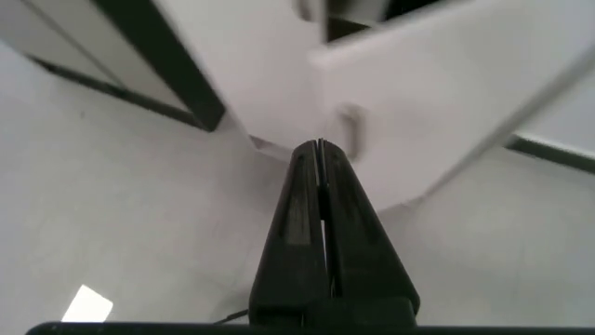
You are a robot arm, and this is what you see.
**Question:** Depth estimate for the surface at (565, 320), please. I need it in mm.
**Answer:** 776

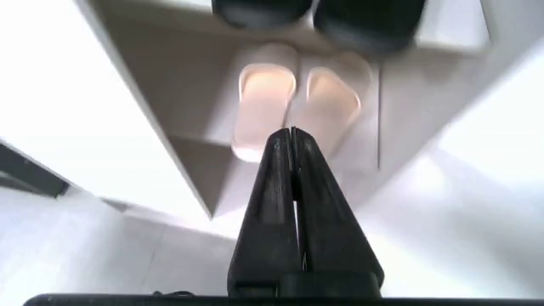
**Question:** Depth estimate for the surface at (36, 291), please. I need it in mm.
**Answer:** 701

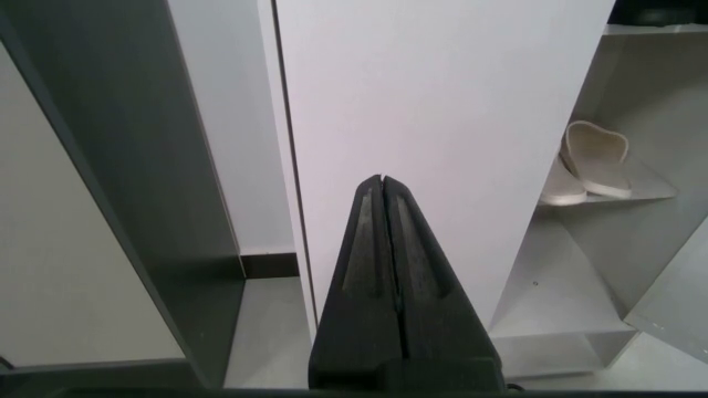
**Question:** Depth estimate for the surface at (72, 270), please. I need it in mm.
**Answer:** 403

